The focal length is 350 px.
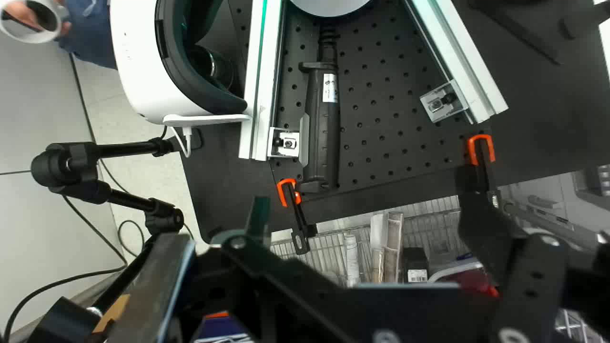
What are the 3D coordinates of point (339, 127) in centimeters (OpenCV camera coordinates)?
(4.8, -6.4, 50.0)

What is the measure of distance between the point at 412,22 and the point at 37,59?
1348 millimetres

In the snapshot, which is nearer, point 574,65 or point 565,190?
point 574,65

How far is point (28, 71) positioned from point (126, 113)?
323 millimetres

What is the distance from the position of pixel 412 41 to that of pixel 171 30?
312mm

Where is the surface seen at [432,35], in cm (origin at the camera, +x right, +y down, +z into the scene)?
(16.2, -17.5, 44.6)

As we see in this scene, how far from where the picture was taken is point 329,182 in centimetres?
48.3

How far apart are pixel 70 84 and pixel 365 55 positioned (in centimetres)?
133.9

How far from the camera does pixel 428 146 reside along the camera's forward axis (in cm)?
48.7

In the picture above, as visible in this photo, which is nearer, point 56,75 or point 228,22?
point 228,22

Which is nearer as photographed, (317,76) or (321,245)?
(317,76)

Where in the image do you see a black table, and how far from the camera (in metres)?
(371, 109), 0.498 metres

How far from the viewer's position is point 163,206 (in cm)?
49.8

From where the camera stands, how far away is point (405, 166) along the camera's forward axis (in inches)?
19.43

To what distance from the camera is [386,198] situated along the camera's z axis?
50.8 centimetres

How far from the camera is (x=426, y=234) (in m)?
1.141

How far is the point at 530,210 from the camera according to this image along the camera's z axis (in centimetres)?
93.8

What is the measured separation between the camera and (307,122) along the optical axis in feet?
1.621
